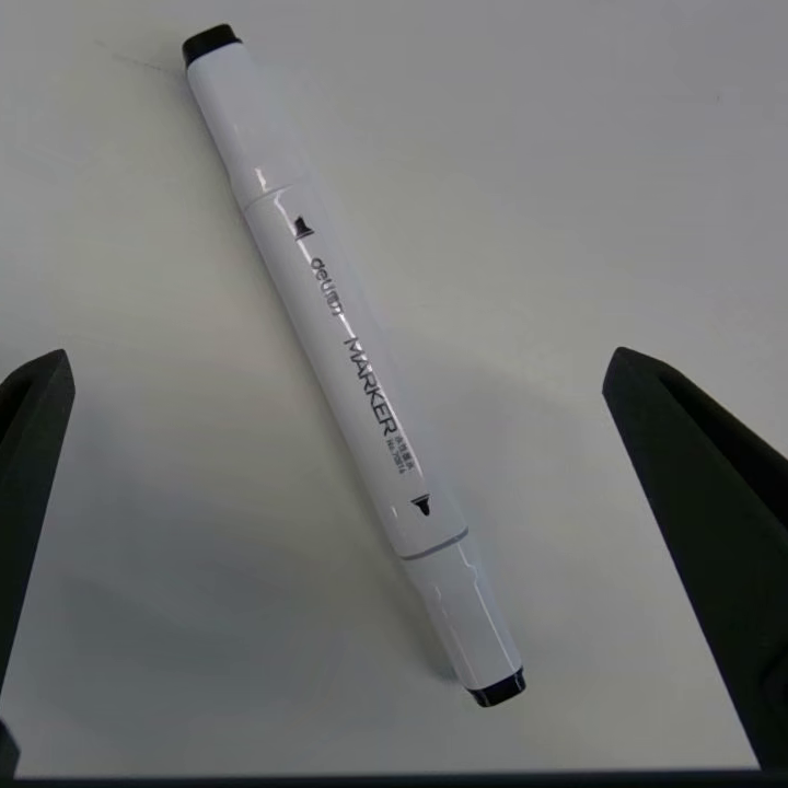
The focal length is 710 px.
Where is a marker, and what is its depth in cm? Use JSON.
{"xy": [263, 157], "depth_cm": 14.4}
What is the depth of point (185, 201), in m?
0.157
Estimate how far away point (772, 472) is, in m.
0.087
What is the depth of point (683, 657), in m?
0.165
